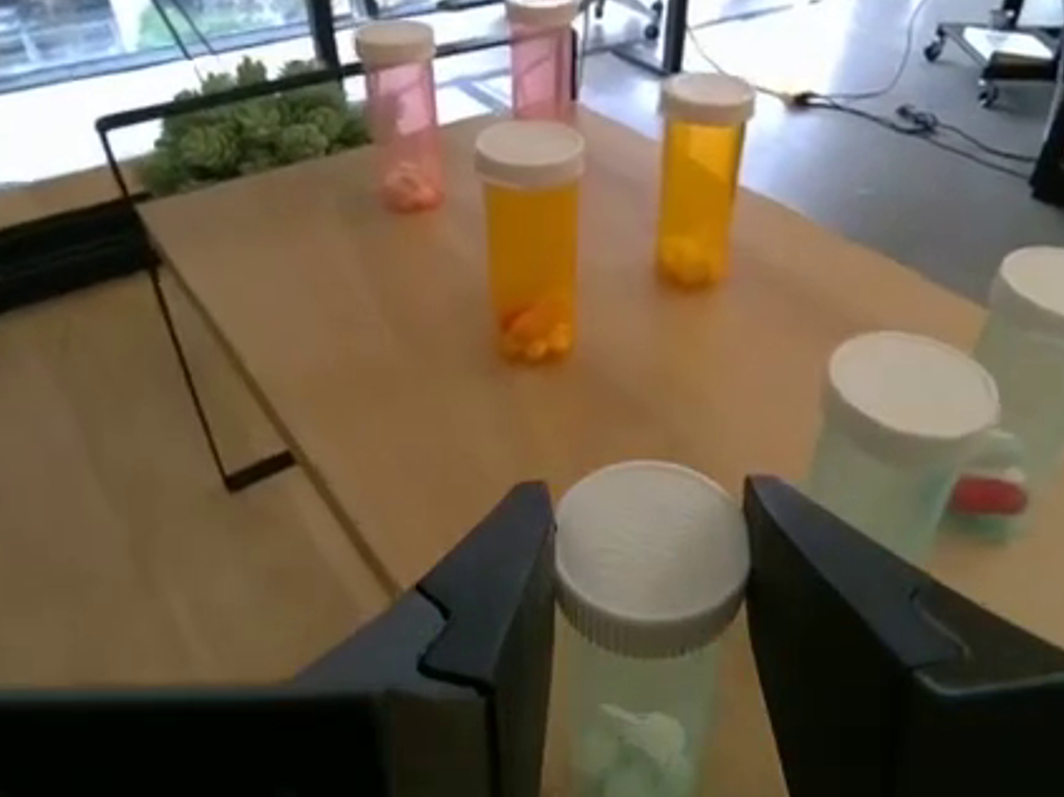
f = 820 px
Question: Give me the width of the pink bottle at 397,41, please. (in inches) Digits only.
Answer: 0.9

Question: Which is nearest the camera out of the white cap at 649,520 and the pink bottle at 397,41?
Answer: white cap

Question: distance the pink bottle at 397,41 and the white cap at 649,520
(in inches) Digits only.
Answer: 8.3

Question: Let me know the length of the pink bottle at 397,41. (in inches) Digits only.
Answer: 2.5

